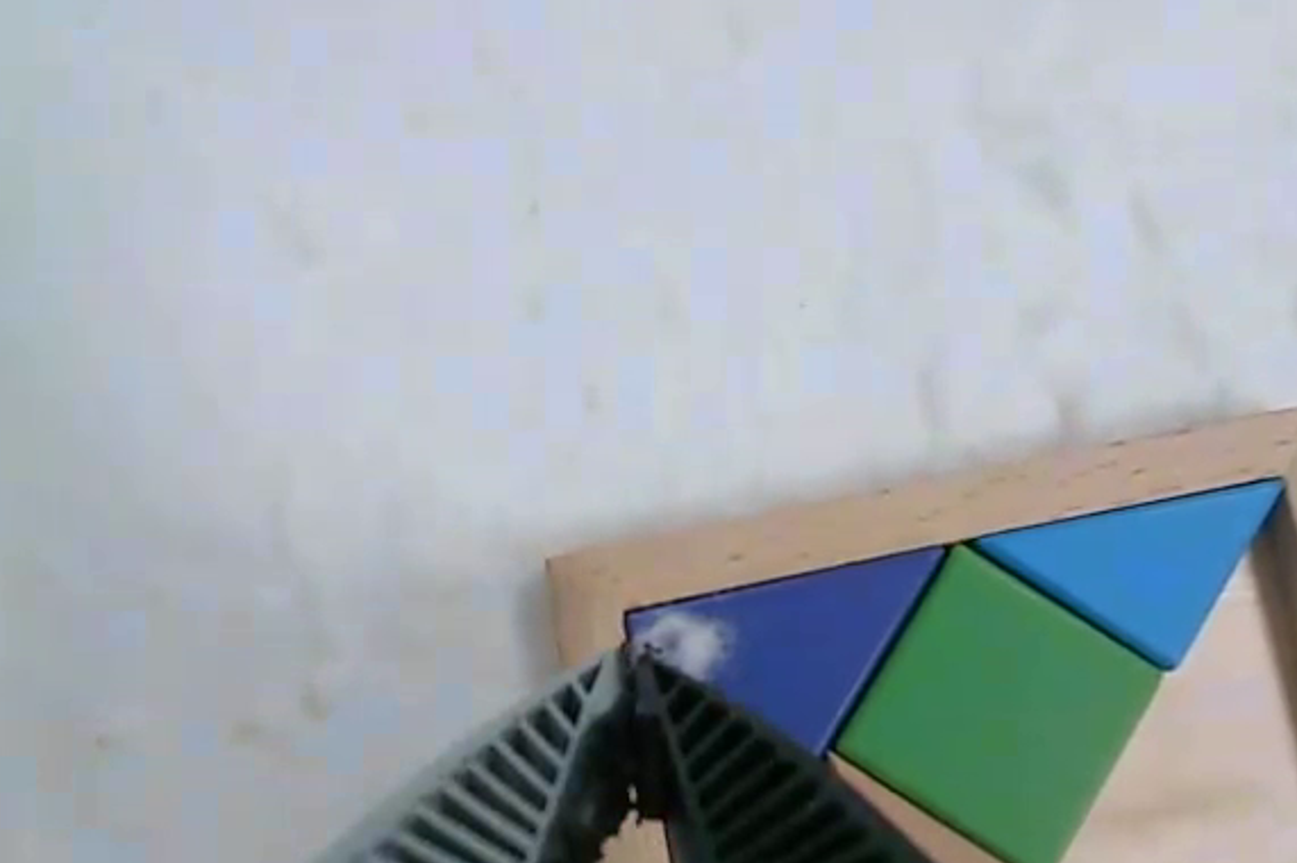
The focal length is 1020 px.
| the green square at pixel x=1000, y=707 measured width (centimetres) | 3.5 |
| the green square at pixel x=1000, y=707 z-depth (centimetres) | 14.8 |
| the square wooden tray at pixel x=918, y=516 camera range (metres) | 0.156 |
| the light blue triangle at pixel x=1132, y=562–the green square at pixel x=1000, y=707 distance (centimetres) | 3.0 |
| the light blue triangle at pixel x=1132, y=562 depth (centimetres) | 15.4 |
